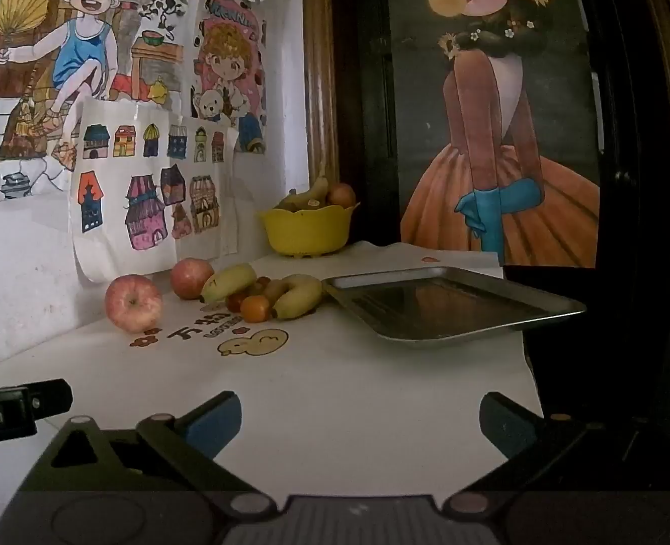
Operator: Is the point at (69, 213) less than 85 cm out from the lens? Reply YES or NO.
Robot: YES
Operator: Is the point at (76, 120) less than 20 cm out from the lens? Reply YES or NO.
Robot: NO
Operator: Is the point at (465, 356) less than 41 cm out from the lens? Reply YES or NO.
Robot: YES
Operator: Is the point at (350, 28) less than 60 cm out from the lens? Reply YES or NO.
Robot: NO
